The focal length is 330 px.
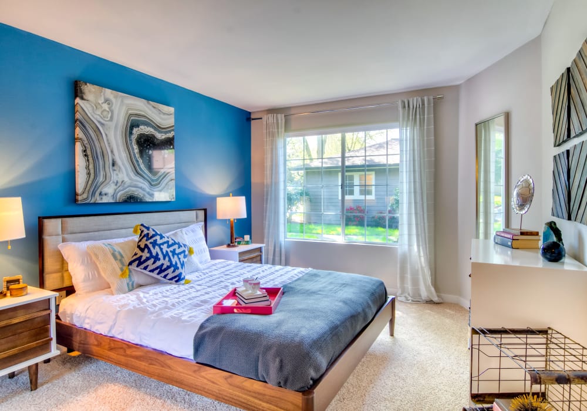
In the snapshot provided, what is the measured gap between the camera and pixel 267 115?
198 inches

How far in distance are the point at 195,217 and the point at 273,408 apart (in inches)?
110

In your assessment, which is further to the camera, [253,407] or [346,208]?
[346,208]

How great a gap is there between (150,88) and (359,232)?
314 centimetres

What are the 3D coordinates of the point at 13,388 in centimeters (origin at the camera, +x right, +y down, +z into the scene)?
(-192, 126, 227)

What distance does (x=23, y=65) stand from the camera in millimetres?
2602

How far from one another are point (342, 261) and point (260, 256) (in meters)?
1.15

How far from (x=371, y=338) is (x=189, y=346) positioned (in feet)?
4.44

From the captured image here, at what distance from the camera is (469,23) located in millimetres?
2557

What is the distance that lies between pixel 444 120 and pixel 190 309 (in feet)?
11.9

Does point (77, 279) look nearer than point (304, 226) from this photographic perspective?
Yes

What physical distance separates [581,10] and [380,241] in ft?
10.3

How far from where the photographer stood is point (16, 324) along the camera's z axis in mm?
2166

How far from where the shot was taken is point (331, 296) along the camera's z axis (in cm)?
246

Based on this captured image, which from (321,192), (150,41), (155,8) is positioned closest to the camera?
(155,8)

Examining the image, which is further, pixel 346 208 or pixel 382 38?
pixel 346 208

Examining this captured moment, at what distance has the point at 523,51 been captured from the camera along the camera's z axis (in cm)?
298

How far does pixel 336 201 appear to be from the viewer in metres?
4.75

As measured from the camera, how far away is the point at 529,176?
2.39 metres

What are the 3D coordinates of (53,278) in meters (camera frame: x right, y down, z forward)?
(-1.96, 0.60, 2.70)

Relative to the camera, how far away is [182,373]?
1.97 metres

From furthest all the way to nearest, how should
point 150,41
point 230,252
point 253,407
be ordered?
point 230,252, point 150,41, point 253,407

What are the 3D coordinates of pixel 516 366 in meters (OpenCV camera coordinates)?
(1.16, 0.84, 1.73)
